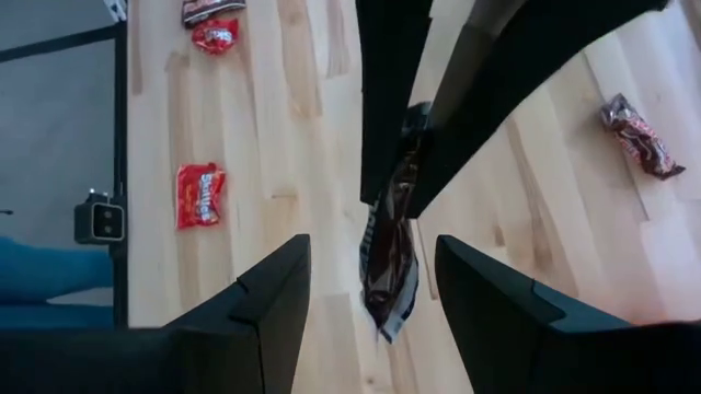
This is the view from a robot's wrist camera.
**How far to go forward till I'm level with the dark brown candy bar at (633, 132)?**
0.262 meters.

**How much left-right adjustment before the fingers are lined up with the dark brown candy bar at (633, 132)?**
0.277 meters right.

